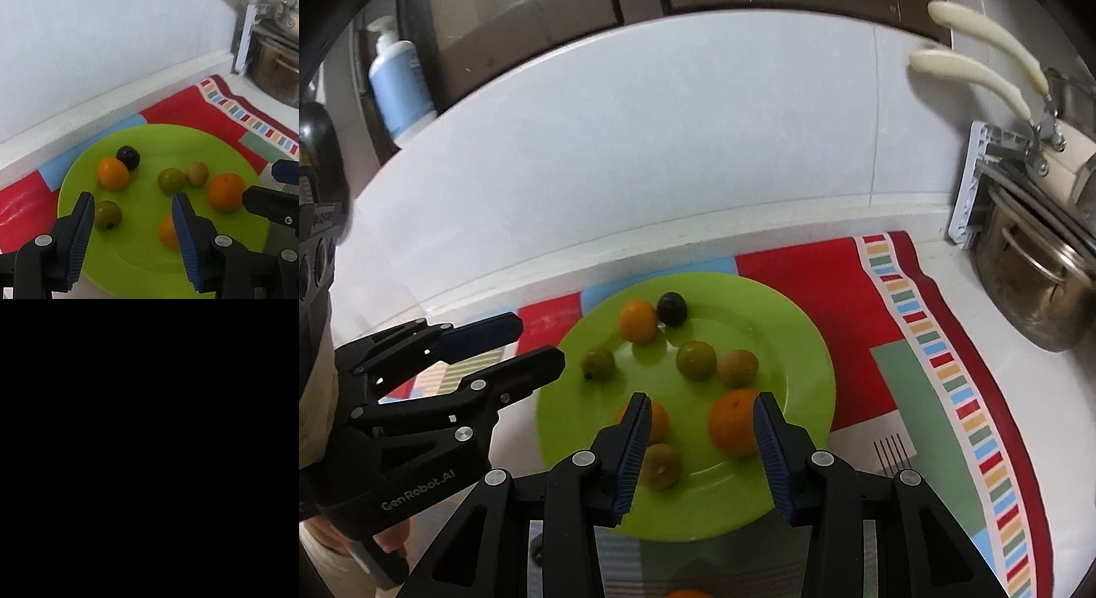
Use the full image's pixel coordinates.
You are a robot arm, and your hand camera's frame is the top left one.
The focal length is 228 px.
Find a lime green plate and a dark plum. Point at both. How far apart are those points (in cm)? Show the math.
Lime green plate: pixel (217, 148), depth ≈ 27.3 cm
Dark plum: pixel (128, 157), depth ≈ 25.3 cm
Offset across the image ≈ 11.2 cm
Depth offset = 27.3 − 25.3 = 2.0 cm
Distance = √(offset across the image² + depth offset²) = √(11.2² + 2.0²) = 11.4 cm
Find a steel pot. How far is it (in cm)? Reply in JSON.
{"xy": [291, 78], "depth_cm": 34.2}
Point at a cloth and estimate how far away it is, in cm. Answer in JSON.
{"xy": [229, 111], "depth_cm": 35.7}
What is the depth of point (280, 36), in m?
0.332
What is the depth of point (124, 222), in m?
0.218
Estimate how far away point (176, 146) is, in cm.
28.3
